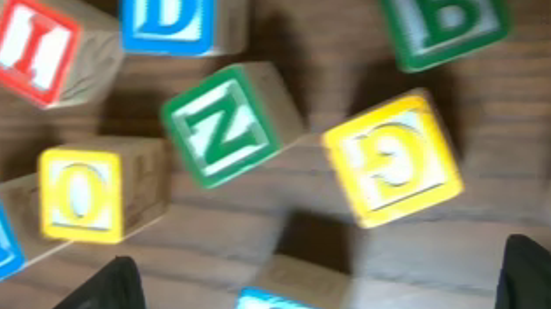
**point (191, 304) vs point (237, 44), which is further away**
Point (191, 304)

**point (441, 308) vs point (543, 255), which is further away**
Point (441, 308)

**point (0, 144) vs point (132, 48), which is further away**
Point (0, 144)

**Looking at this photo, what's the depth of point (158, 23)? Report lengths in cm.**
17.1 centimeters

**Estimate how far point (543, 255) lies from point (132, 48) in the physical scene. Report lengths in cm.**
13.3 centimeters

